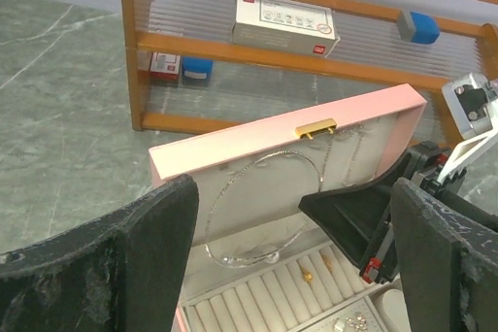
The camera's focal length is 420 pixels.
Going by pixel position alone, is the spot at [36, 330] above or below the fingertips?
In the photo, the spot at [36, 330] is below the fingertips.
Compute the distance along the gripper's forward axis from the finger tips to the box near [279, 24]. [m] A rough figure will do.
Something like 0.30 metres.
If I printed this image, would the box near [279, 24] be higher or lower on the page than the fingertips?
In the image, the box near [279, 24] appears higher than the fingertips.
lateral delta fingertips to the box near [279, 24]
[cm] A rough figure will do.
From here, 3 centimetres left.
